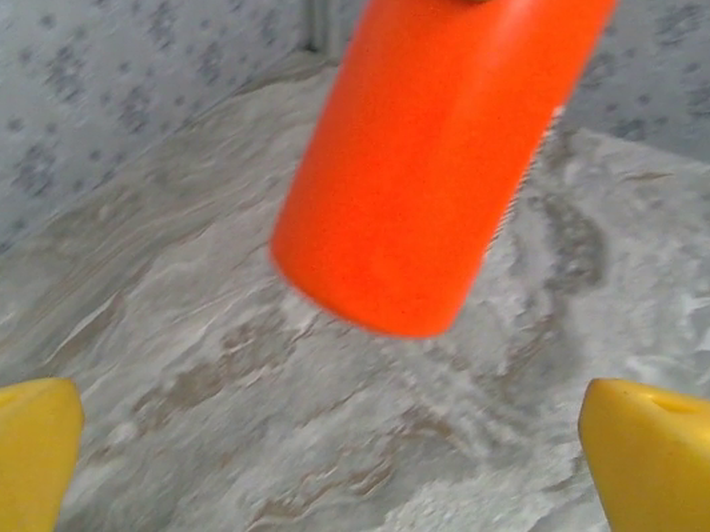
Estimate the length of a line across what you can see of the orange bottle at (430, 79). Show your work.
Real span ≈ 4.7 cm
Opposite edges: (351, 44), (546, 131)
Apparent span = √((546 - 351)² + (131 - 44)²) = 214 px
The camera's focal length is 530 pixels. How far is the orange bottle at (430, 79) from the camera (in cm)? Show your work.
Depth = focal length × real span / apparent span = 530 × 4.7 / 214 = 11.6 cm
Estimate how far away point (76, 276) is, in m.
0.404
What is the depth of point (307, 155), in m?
0.127
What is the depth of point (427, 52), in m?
0.106
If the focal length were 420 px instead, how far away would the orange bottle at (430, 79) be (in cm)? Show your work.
Depth = focal length × real span / apparent span = 420 × 4.7 / 214 = 9.2 cm
